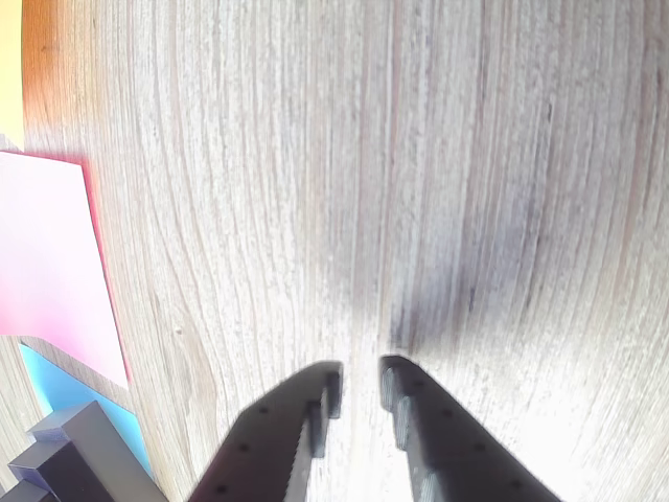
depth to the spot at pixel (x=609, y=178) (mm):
74
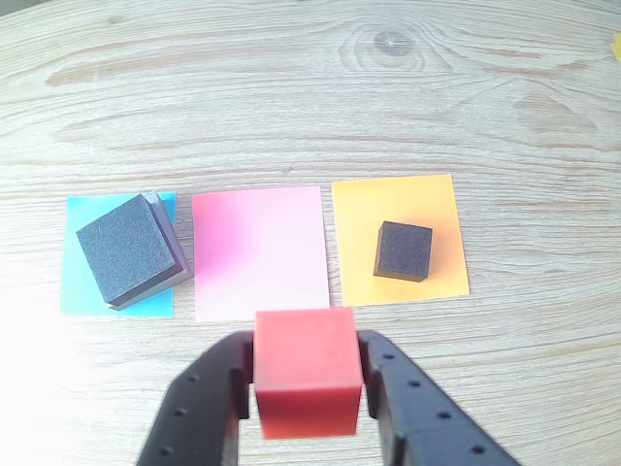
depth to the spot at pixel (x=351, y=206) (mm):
251
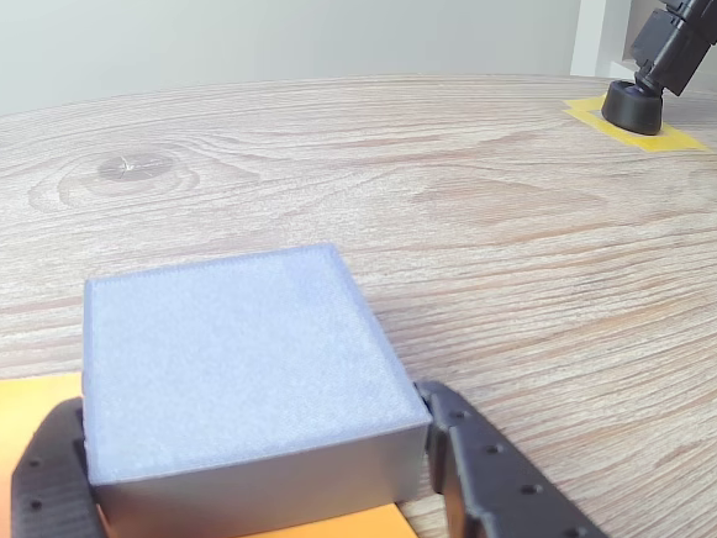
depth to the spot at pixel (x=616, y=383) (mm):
143
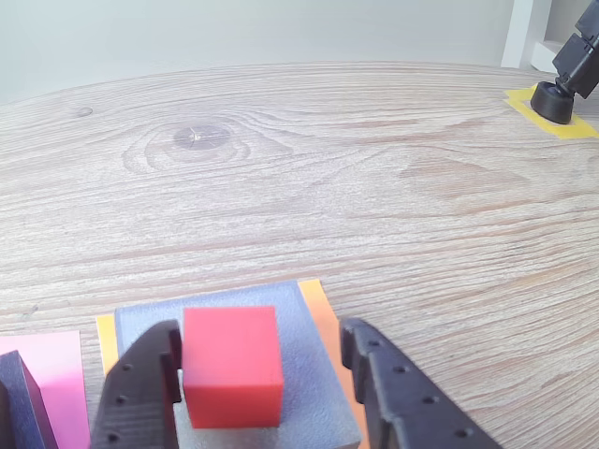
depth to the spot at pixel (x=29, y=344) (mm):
167
